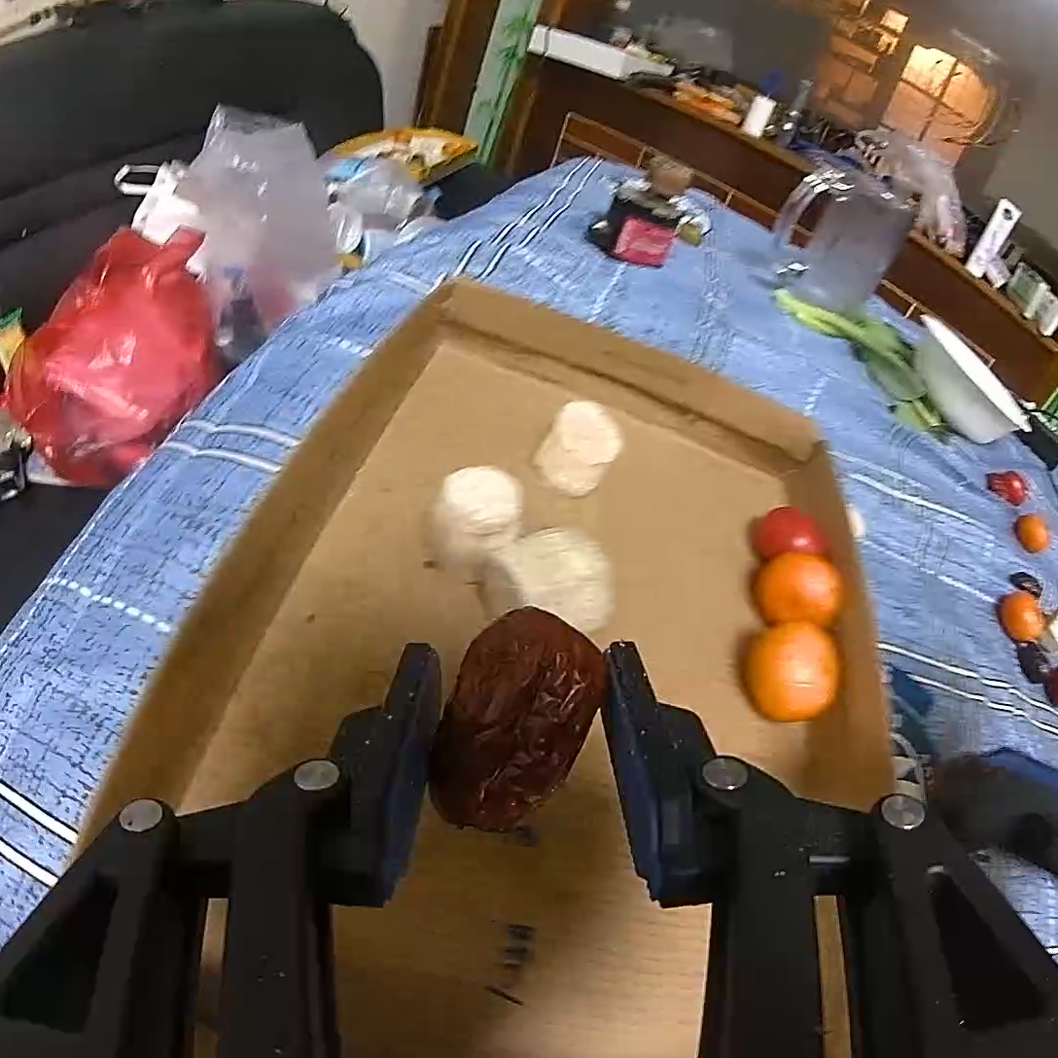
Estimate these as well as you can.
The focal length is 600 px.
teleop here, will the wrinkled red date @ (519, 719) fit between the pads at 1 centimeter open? nope
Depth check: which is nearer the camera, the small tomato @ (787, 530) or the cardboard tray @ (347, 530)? the cardboard tray
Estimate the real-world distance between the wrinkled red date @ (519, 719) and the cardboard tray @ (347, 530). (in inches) 4.7 inches
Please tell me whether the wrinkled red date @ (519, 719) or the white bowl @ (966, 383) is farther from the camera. the white bowl
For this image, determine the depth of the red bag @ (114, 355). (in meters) 0.456 meters
